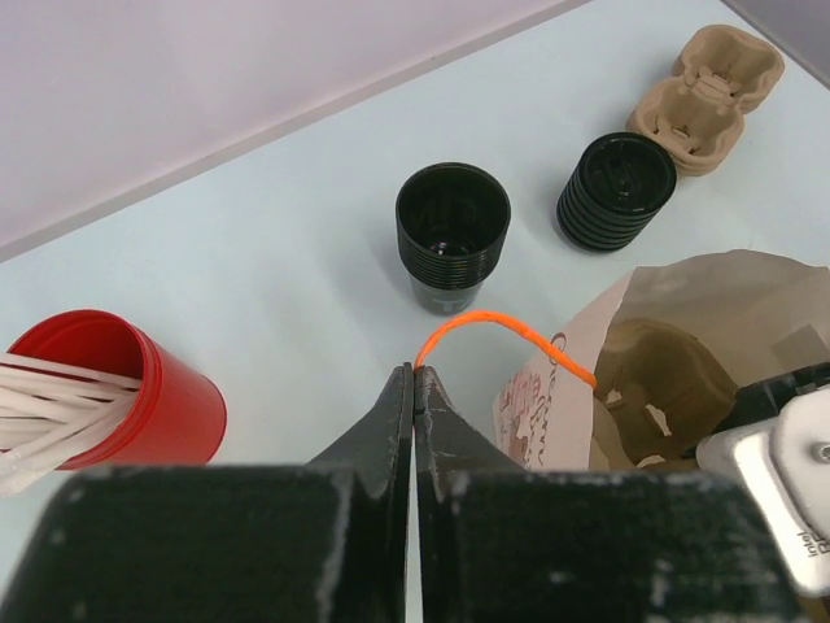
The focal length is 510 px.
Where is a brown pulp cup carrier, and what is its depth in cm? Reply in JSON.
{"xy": [724, 72], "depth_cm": 60.0}
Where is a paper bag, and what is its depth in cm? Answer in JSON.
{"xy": [681, 334], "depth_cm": 29.4}
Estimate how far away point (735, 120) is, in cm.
53.4
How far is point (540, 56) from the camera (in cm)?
65.3
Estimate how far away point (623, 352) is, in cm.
30.5
